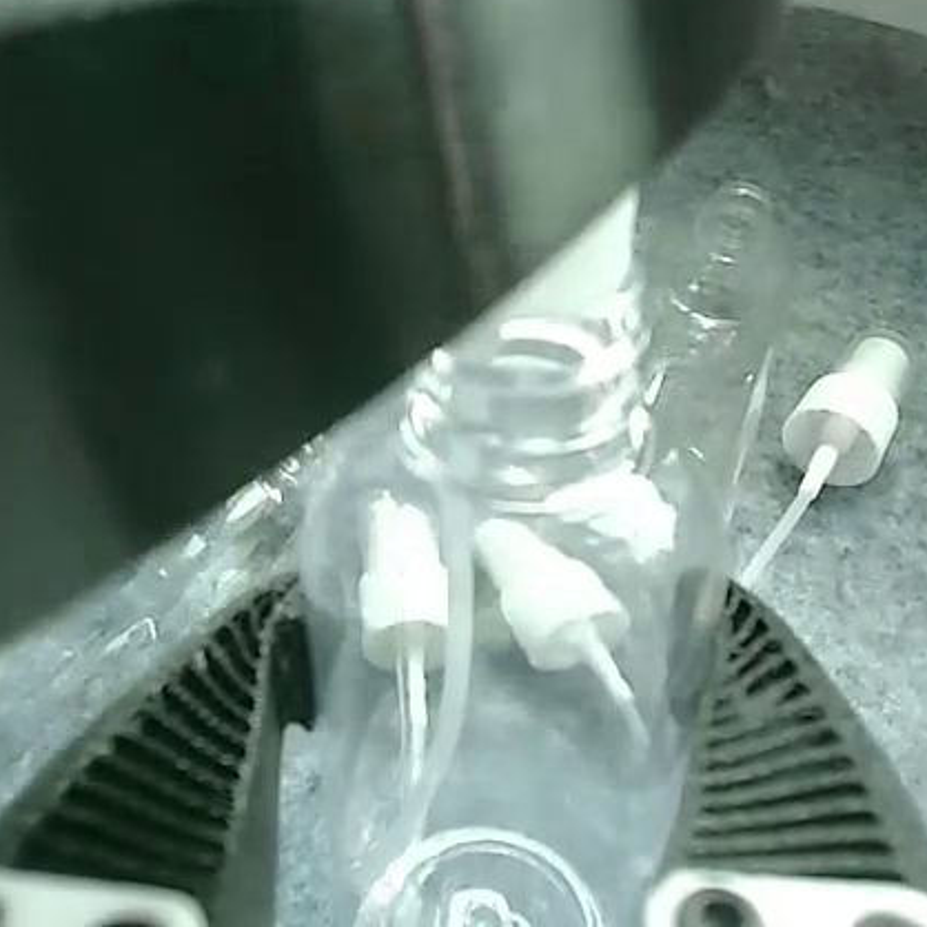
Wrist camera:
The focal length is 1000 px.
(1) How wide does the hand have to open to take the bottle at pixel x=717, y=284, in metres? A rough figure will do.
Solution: About 0.03 m.
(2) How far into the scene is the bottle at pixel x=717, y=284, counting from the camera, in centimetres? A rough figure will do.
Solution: I'd estimate 29 cm.
